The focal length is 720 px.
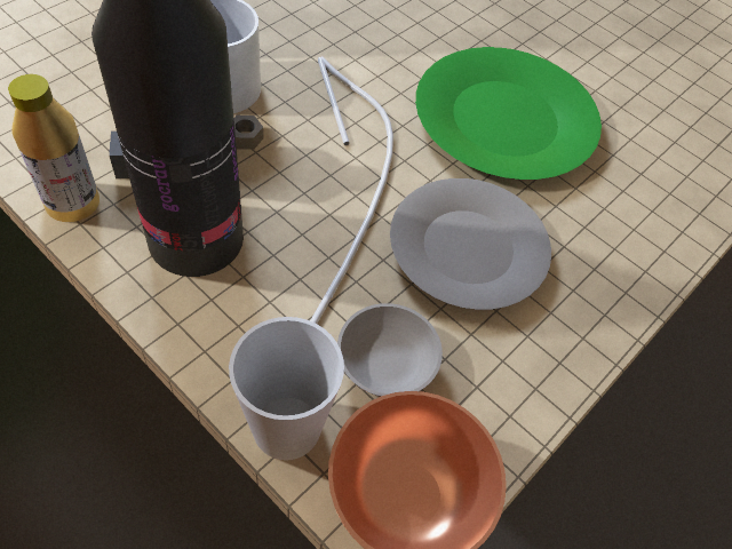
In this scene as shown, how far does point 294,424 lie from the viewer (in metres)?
0.480

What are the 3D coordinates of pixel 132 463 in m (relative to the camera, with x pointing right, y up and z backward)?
(-0.475, -0.385, -1.461)

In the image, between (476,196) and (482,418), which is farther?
(476,196)

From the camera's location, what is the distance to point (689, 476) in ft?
5.099

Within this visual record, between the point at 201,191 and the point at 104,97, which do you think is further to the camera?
the point at 104,97

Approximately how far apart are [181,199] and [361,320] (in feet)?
0.597

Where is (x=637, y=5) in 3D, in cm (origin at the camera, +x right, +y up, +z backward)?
(36.1, 35.8, -95.2)

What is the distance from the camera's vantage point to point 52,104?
1.917 ft

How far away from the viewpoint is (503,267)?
2.244ft

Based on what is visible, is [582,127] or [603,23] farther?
[603,23]

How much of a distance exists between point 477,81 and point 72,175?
17.91 inches

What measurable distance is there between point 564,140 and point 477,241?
18.0cm

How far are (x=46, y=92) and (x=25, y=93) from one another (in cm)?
1.5

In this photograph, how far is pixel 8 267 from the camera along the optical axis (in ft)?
5.555

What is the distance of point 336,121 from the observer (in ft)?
2.537

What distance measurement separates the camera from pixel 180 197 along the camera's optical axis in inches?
22.02

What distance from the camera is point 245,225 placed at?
27.10 inches
